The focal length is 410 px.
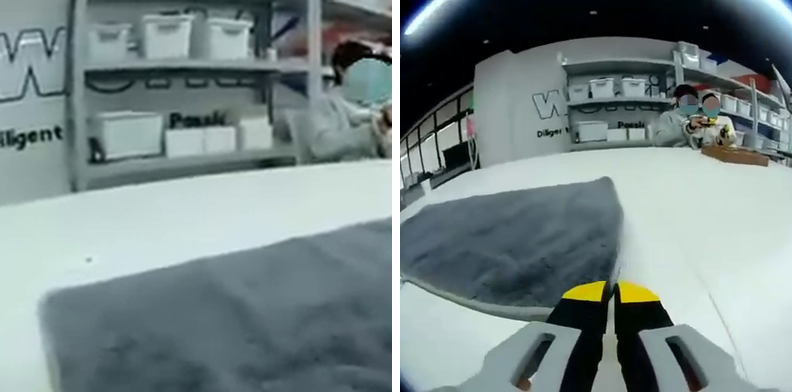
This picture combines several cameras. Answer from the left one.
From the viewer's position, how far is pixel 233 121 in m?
3.117

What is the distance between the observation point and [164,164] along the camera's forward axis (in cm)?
241.7

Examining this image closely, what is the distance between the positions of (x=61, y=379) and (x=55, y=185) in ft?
8.433

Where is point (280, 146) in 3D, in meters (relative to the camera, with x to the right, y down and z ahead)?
(0.563, -0.339, 2.741)

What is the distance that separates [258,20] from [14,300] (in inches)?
122.67

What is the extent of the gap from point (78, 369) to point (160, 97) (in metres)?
2.745

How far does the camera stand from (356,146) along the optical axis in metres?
1.686

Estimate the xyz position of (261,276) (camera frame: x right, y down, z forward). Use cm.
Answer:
(6.5, 8.1, 40.6)

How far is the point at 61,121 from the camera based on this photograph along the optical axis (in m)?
2.617

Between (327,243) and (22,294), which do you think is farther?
(327,243)

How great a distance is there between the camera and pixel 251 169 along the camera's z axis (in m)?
3.174

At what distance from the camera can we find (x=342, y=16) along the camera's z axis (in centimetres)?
303.4

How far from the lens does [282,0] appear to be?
2.803 meters

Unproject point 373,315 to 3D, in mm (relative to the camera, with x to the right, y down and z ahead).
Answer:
(141, 96, 298)

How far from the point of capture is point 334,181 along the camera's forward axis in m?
1.005

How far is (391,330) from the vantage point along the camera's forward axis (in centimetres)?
27.0

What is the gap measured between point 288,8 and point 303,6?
0.180 metres

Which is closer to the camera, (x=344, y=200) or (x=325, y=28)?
(x=344, y=200)

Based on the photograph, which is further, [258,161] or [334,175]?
[258,161]

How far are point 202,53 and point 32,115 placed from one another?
3.824 feet

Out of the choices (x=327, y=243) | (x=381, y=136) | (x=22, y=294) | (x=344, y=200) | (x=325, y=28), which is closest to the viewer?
(x=22, y=294)

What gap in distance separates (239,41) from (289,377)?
7.804 feet

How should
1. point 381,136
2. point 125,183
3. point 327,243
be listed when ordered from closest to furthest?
point 327,243
point 381,136
point 125,183
